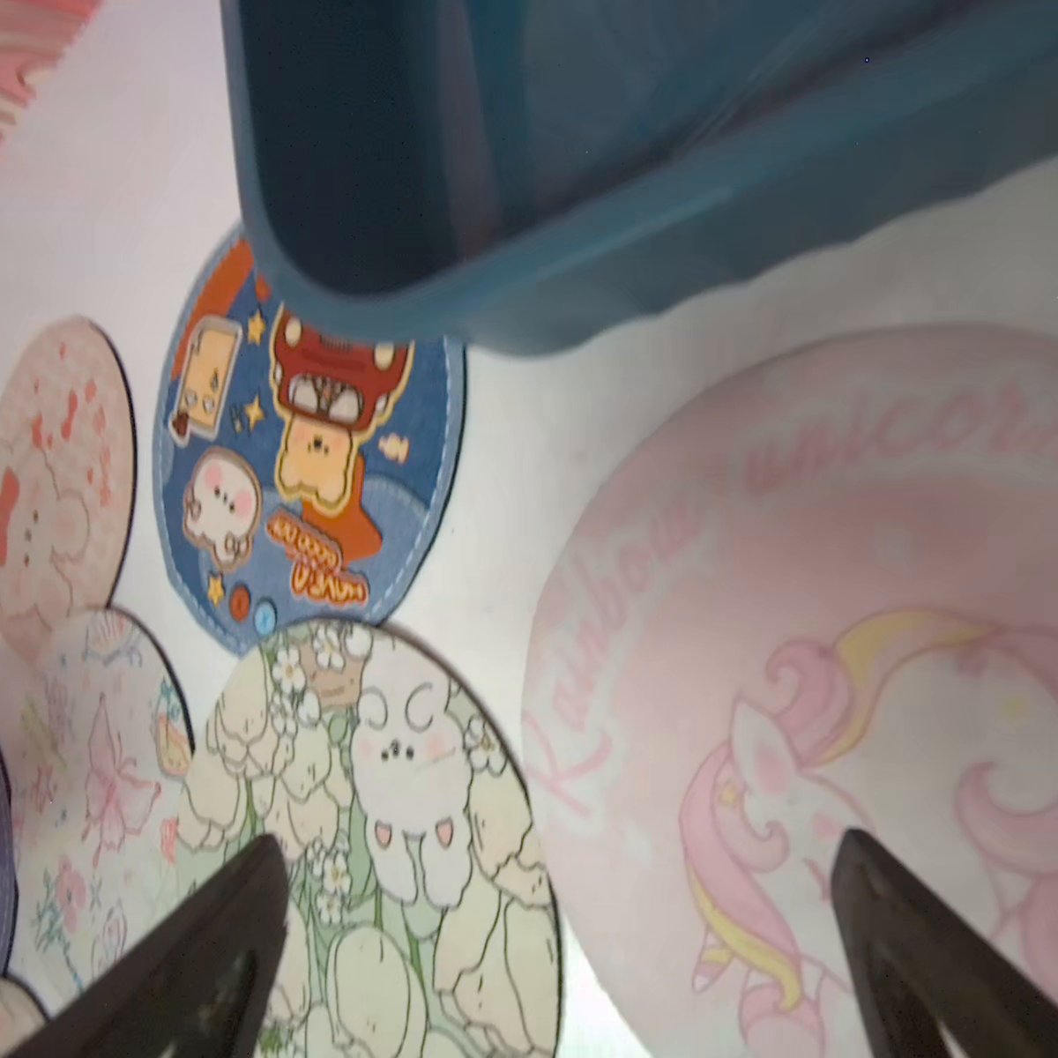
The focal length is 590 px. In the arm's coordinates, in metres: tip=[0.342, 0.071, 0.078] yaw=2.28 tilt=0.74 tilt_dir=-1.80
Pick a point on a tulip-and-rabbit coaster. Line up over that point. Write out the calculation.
Tulip-and-rabbit coaster: pixel (368, 795)
Going straight down, the gripper lands at: (689, 765)
Offset right in the picture ≈ -0.113 m
Offset up in the picture ≈ -0.024 m
Picture right, in the arm's axes = (cos(yaw), sin(yaw)) = (cos(2.28), sin(2.28)) = (-0.651, 0.759)
Picture up, in the arm's axes = (-sin(yaw), cos(yaw)) = (-0.759, -0.651)
Move = offset right × picture right + offset up × picture up = -0.113 × (-0.651, 0.759) + (-0.024) × (-0.759, -0.651) = (0.092, -0.070) m
Target = tip + move = (0.342, 0.071) + (0.092, -0.070) = (0.434, 0.001) m
Length of the move = √(0.092² + (-0.070)²) = 0.116 m
Lined up before moving (within 0.02 m)? 0.116 ≥ 0.02, so no
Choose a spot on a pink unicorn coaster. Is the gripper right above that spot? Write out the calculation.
Pink unicorn coaster: pixel (985, 639)
Going straight down, the gripper lands at: (689, 765)
Offset right in the picture ≈ 0.065 m
Offset up in the picture ≈ 0.033 m
Picture right, in the arm's axes = (cos(yaw), sin(yaw)) = (cos(2.28), sin(2.28)) = (-0.651, 0.759)
Picture up, in the arm's axes = (-sin(yaw), cos(yaw)) = (-0.759, -0.651)
Move = offset right × picture right + offset up × picture up = 0.065 × (-0.651, 0.759) + 0.033 × (-0.759, -0.651) = (-0.067, 0.028) m
Target = tip + move = (0.342, 0.071) + (-0.067, 0.028) = (0.275, 0.099) m
Length of the move = √((-0.067)² + 0.028²) = 0.073 m
Lined up (within 0.02 m)? 0.073 ≥ 0.02, so no
